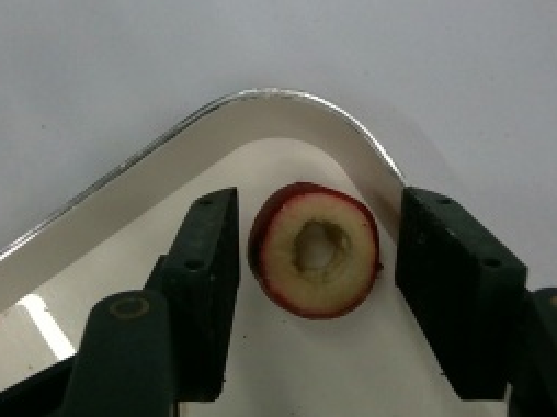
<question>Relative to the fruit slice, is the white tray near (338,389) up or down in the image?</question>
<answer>Down.</answer>
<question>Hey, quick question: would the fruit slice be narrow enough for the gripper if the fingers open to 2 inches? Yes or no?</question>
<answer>Yes.</answer>
